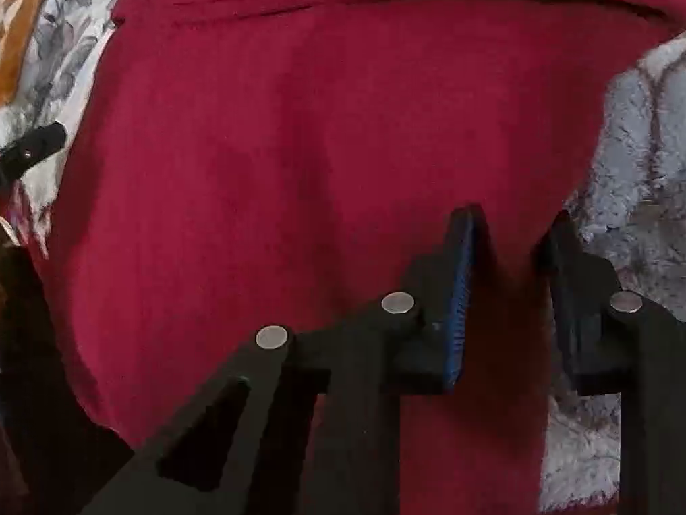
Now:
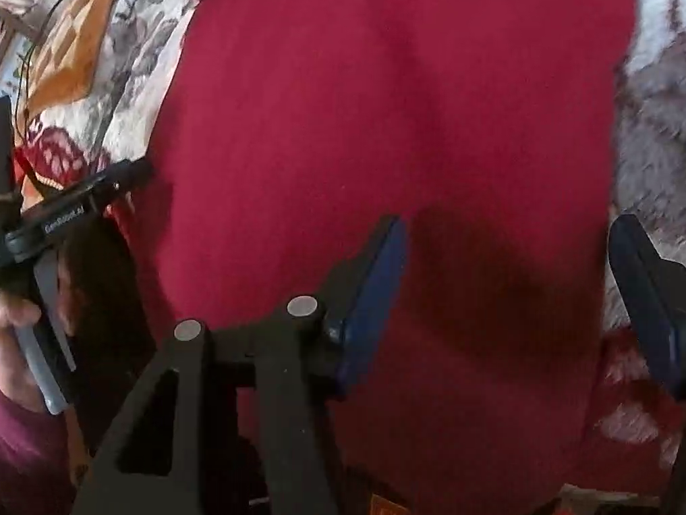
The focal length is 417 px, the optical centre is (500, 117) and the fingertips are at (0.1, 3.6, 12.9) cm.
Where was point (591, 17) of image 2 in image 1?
[549, 157]
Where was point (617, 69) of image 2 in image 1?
[573, 232]
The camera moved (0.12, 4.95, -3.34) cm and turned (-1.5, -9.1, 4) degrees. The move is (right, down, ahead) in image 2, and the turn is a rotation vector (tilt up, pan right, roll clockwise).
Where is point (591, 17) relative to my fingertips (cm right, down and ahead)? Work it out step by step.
Same point in image 1: (549, 157)
Lens distortion: small
With the camera's turn undone = (549, 157) rotated by (1.5, 9.1, -4) degrees = (620, 141)
Shift in y = 141 − 17 = 124 px
Pixels from centre = 141 − 117 = 24 px
Depth = (focal length × move down − pixels from centre × move ahead) / shift = (417 × 4.95 − 24 × (-3.34)) / 124 = (2064.15 − (-80.16)) / 124 = 2144.31 / 124 = 17.3 cm
Right of the camera ≈ 3.9 cm
Down from the camera ≈ -4.3 cm
From the fingertips = (right, down, depth) − fingertips = (3.9, -4.3, 17.3) − (0.1, 3.6, 12.9) = (3.8, -7.9, 4.4) cm
Between the fingers? no
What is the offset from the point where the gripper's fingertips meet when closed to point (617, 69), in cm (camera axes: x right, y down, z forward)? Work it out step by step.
Same point in image 1: (573, 232)
Lens distortion: small
With the camera's turn undone = (573, 232) rotated by (1.5, 9.1, -4) degrees = (651, 217)
Shift in y = 217 − 69 = 148 px
Pixels from centre = 217 − 117 = 100 px
Depth = (focal length × move down − pixels from centre × move ahead) / shift = (417 × 4.95 − 100 × (-3.34)) / 148 = (2064.15 − (-334)) / 148 = 2398.15 / 148 = 16.2 cm
Right of the camera ≈ 4.7 cm
Down from the camera ≈ -1.9 cm
From the fingertips = (right, down, depth) − fingertips = (4.7, -1.9, 16.2) − (0.1, 3.6, 12.9) = (4.6, -5.5, 3.3) cm
Between the fingers? no
